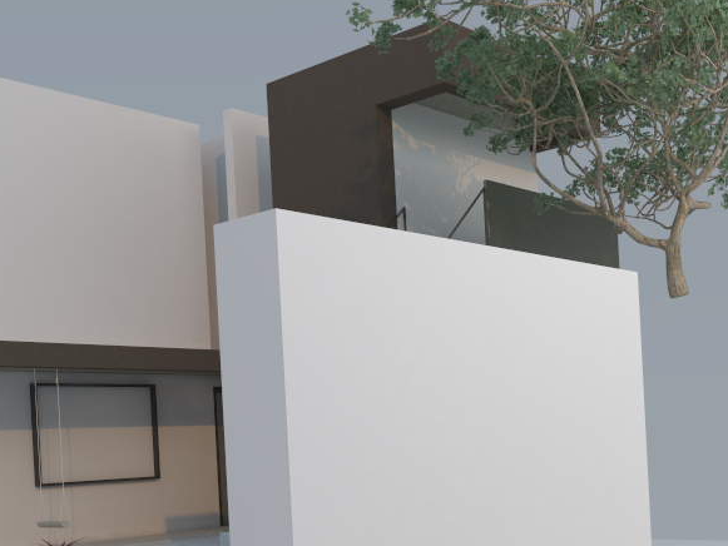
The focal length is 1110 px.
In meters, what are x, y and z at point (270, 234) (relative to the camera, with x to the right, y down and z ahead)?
(-0.50, -0.20, 6.02)

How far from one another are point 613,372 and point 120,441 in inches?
302

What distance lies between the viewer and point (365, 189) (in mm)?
13676

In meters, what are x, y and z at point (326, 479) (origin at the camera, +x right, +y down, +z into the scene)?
(-0.20, 1.12, 6.00)

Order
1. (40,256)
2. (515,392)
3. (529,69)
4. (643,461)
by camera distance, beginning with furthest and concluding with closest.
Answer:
(40,256), (529,69), (643,461), (515,392)

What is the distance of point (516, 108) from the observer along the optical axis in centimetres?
1205

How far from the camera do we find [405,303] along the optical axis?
6.79 metres

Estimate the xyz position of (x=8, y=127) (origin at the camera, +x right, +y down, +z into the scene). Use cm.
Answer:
(-438, -181, 1377)

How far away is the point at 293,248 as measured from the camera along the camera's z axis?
239 inches

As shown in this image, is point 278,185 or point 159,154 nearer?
point 278,185

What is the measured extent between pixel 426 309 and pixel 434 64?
22.2ft

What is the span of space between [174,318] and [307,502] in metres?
9.84

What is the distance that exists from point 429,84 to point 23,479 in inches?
263

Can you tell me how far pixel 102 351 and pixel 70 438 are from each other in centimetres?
232

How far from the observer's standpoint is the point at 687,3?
32.5ft

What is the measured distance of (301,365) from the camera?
19.6 feet

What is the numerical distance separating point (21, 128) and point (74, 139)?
0.80 meters

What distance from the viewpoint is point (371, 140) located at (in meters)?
13.7

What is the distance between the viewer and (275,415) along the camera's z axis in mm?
5886

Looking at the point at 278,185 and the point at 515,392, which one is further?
the point at 278,185

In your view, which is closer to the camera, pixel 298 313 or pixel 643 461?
pixel 298 313

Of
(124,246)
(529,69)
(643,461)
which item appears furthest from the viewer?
(124,246)

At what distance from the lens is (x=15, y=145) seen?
13811 millimetres
